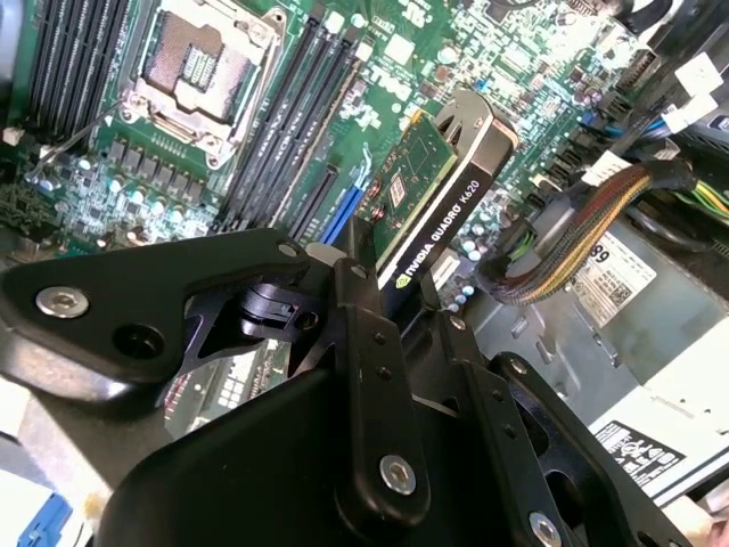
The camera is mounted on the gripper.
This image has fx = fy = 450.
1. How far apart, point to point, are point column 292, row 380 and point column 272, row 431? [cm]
I'd say 1.5 cm.
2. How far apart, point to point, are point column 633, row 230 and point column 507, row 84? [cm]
I'd say 11.0 cm.
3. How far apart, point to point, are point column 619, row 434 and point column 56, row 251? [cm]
I'd say 36.1 cm.
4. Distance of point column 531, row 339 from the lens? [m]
About 0.268 m.
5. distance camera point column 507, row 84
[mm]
Roughly 267 mm.
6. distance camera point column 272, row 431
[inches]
2.7 in, roughly.
